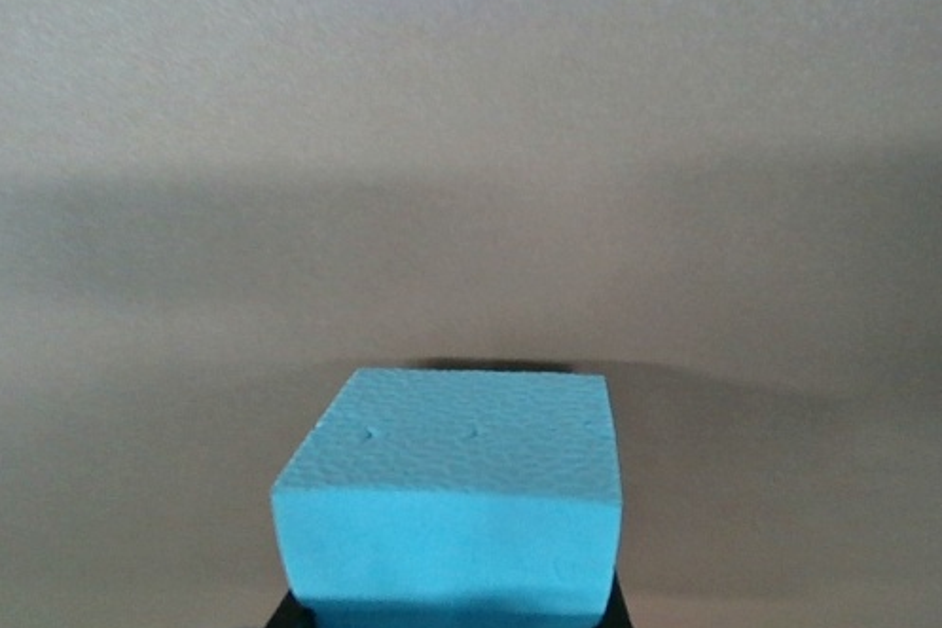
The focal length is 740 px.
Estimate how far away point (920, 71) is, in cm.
16.1
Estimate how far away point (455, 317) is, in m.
0.188
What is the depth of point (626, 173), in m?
0.172
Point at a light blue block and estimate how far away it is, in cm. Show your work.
Position in the image: (448, 505)
Edges: (284, 569), (610, 579)
Size in pixels = √((610 − 284)² + (579 − 569)²) = 326 px
Physical size ≈ 5.5 cm
Distance = focal length × physical size / size in pixels = 740 × 5.5 / 326 = 12.5 cm
